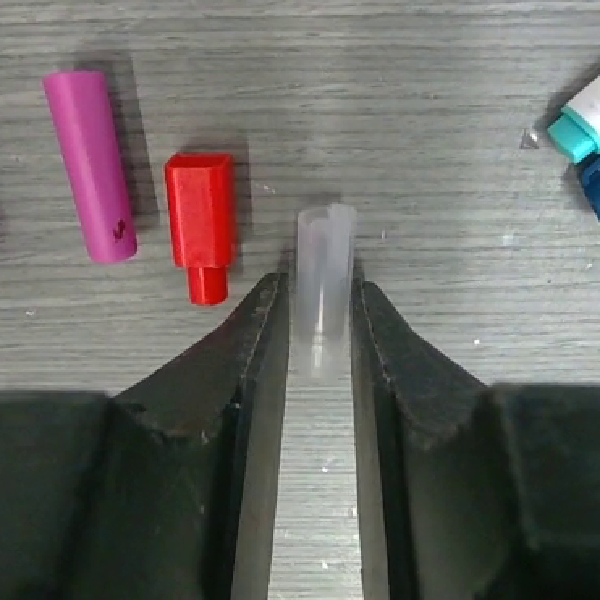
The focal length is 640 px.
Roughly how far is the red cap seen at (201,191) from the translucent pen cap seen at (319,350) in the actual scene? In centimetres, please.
5.0 cm

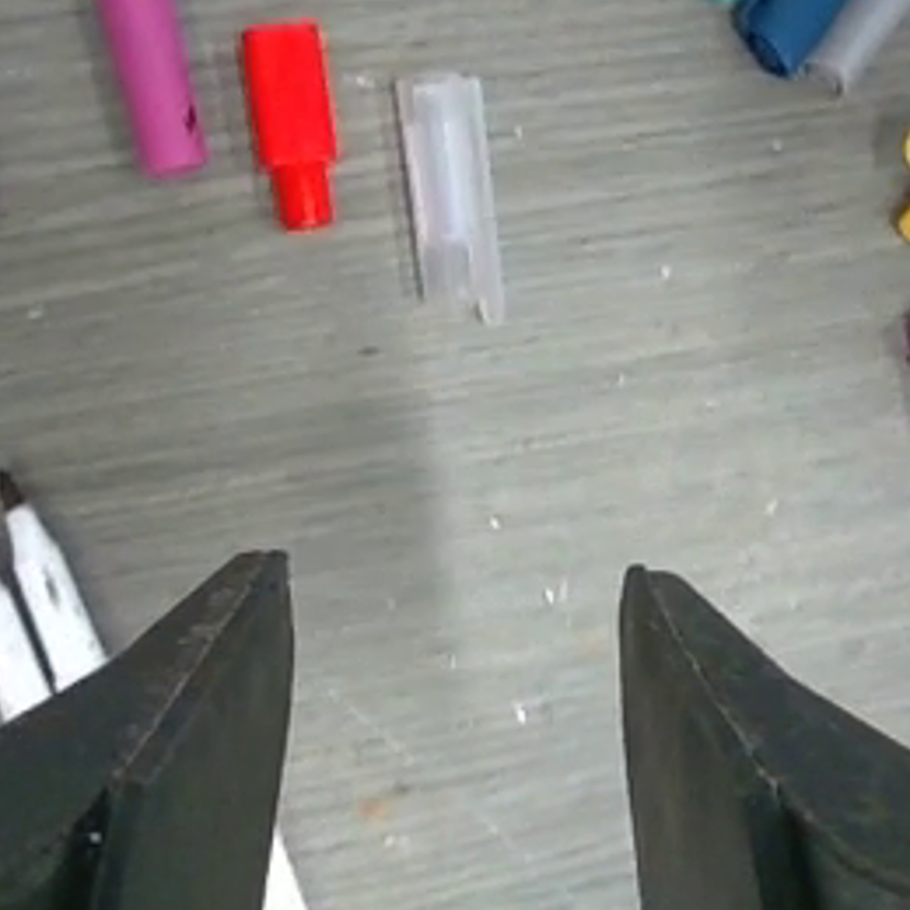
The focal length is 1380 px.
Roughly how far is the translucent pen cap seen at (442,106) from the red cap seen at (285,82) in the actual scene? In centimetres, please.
2.8 cm

